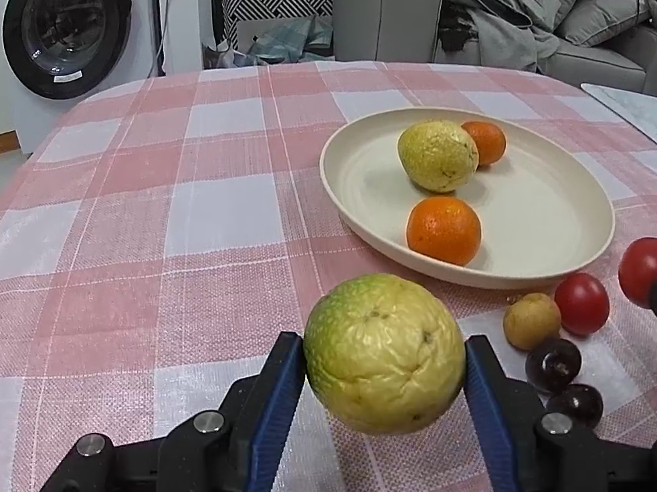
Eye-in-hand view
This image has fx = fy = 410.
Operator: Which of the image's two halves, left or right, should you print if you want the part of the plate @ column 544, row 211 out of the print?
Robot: Left
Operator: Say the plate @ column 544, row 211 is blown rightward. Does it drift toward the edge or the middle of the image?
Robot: The edge
